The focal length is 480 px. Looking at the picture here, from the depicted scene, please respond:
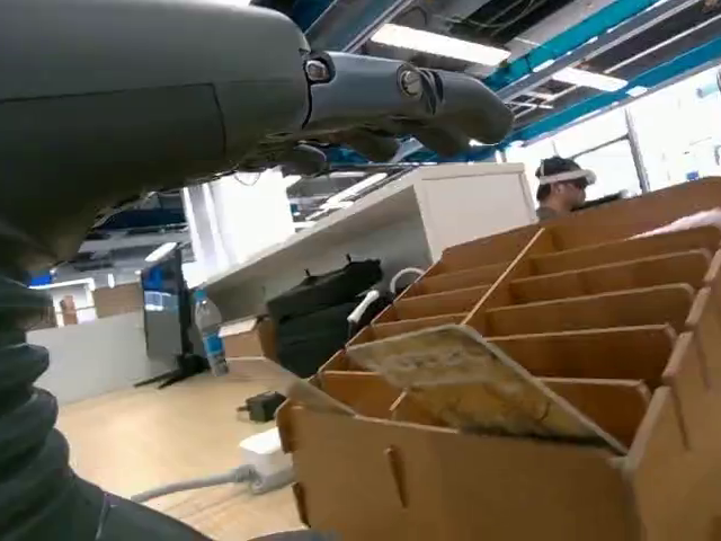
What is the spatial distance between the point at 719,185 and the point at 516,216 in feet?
1.38

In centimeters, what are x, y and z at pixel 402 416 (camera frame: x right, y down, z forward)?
(1.8, 6.1, 20.2)

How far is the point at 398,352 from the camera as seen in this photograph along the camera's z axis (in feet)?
0.43

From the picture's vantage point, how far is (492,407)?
5.35 inches

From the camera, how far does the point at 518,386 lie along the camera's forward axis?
119mm

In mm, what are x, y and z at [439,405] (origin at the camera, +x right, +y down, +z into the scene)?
(25, 43, 153)

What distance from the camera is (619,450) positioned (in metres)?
0.12

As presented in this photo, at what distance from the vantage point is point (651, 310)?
0.566ft

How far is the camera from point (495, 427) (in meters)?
0.15

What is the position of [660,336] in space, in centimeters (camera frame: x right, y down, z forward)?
(9.7, 2.1, 15.0)

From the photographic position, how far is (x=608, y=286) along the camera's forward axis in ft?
0.68

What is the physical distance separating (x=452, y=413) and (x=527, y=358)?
0.05m

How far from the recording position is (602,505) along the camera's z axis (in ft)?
0.40

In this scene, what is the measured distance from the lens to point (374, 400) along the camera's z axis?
0.25 m
